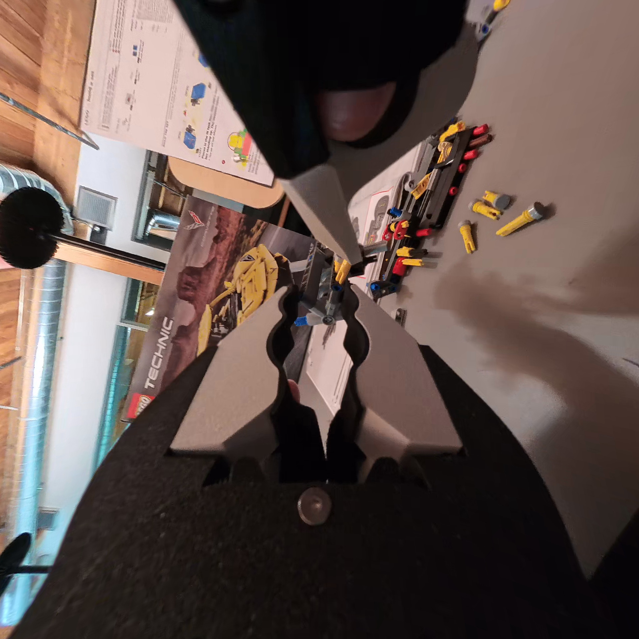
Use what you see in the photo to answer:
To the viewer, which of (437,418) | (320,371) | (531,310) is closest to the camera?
(437,418)

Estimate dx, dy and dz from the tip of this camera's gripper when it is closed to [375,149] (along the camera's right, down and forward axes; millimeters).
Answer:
(17, -37, -71)

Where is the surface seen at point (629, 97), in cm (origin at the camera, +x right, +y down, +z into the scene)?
(12.4, -8.9, 10.7)

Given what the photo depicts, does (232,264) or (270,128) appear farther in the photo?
(232,264)

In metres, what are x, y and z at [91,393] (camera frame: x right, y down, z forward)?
(-3.203, 1.046, 3.769)

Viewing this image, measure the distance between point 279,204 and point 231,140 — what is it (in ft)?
4.04

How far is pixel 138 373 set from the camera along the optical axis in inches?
16.87

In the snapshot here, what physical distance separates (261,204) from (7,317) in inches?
179.88

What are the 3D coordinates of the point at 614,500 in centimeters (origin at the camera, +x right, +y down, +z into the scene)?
(9.1, 5.6, 8.3)

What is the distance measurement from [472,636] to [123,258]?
1.80 meters

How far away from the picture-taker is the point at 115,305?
11.694 ft

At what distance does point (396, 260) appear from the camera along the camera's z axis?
9.60 inches

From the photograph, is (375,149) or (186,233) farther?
(186,233)

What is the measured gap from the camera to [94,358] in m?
3.65

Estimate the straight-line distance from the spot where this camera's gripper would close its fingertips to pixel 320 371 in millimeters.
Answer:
248

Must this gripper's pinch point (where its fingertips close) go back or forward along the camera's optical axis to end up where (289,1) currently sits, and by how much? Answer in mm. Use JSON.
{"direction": "back", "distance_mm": 108}

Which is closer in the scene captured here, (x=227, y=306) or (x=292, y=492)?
(x=292, y=492)

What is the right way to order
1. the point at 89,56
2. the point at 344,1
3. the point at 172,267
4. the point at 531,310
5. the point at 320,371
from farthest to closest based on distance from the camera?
1. the point at 89,56
2. the point at 172,267
3. the point at 320,371
4. the point at 531,310
5. the point at 344,1

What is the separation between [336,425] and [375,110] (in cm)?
13.7

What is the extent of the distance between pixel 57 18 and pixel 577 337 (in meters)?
4.92

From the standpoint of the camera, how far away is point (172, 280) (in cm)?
43.9

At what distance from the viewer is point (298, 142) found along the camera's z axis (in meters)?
0.06

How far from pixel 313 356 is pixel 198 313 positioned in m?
0.20

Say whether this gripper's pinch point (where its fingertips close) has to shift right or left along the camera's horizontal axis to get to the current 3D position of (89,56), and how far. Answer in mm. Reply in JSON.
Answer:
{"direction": "left", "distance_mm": 442}

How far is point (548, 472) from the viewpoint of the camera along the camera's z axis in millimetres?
100

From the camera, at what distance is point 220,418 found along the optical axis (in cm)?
7.0

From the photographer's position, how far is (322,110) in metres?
0.06
